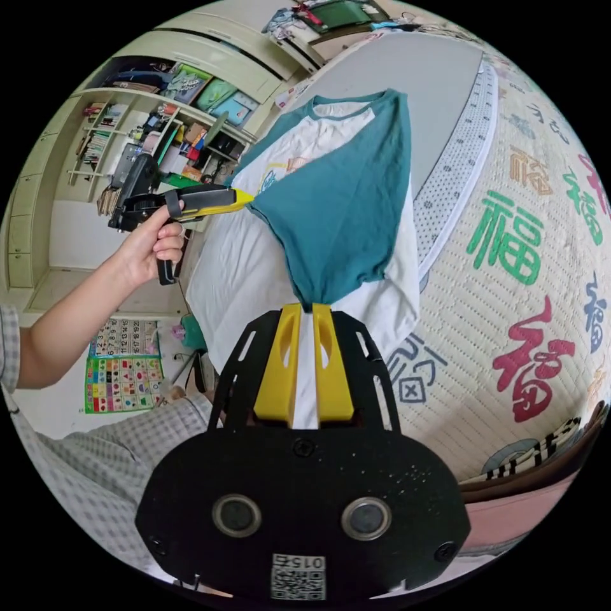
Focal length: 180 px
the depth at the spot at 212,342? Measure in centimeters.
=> 53.4 cm or so.
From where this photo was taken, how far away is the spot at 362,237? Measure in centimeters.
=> Depth: 25.1 cm.
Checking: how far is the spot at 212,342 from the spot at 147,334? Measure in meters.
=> About 2.186 m apart.
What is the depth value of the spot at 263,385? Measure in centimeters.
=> Depth: 7.0 cm.
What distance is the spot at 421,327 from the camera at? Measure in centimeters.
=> Maybe 22.5 cm.
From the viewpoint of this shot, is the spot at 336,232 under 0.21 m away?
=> No
